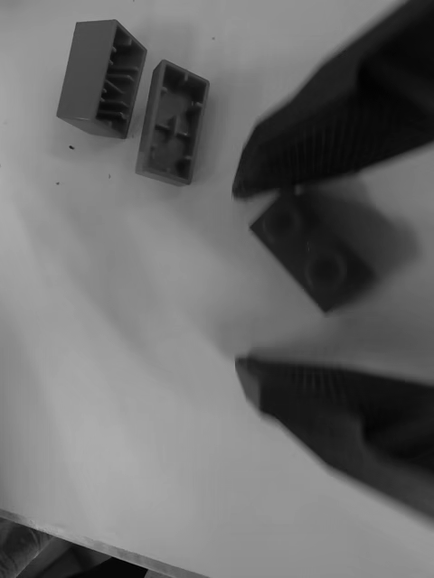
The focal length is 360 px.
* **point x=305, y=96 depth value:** 6.8 cm
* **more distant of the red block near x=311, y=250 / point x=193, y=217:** point x=193, y=217
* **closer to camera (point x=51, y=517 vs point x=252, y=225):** point x=252, y=225
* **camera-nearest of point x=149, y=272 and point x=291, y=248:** point x=291, y=248
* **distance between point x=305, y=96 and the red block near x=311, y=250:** 3.5 cm
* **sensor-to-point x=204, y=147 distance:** 11.4 cm
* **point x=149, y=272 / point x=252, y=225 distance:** 4.4 cm
